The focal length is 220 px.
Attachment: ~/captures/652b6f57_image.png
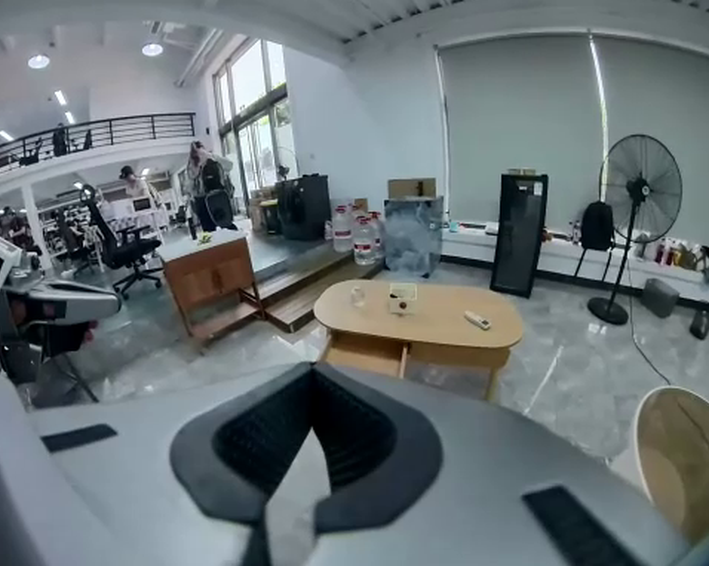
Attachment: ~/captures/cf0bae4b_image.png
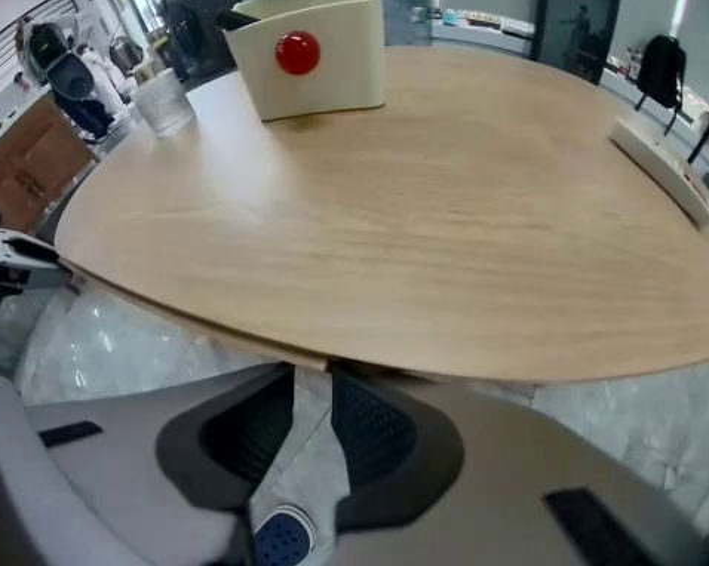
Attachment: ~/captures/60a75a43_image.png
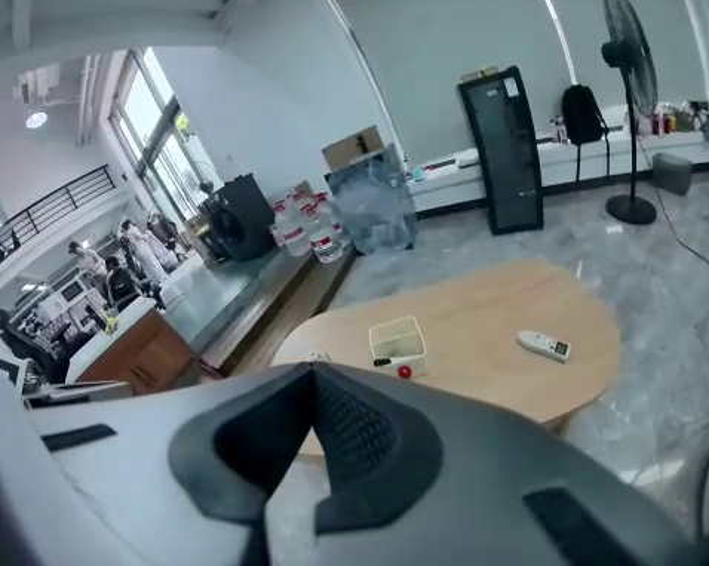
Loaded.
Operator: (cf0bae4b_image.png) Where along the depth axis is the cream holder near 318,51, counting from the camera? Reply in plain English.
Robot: Its depth is about 10 centimetres.
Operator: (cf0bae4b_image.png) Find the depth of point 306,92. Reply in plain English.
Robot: Close to 13 centimetres.
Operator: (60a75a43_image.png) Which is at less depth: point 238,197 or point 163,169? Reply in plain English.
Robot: Point 238,197, I think.
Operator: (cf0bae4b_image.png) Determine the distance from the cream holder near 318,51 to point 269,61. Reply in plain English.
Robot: approx 4 centimetres
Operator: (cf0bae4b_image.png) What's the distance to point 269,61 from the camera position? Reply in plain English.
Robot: Close to 11 centimetres.
